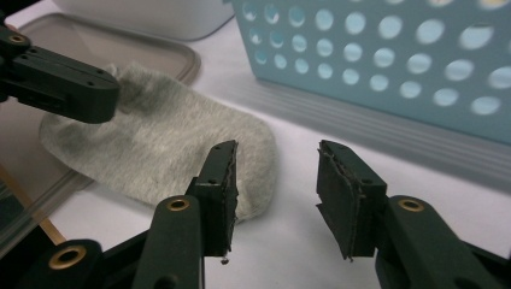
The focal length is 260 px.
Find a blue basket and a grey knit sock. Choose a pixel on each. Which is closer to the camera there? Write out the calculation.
Blue basket: at (406, 57), depth ≈ 11.7 cm
Grey knit sock: at (141, 153), depth ≈ 16.1 cm
Depths: 11.7 < 16.1
Closer: blue basket
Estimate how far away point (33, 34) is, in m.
0.340
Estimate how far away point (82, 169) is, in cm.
15.8
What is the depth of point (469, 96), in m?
0.115
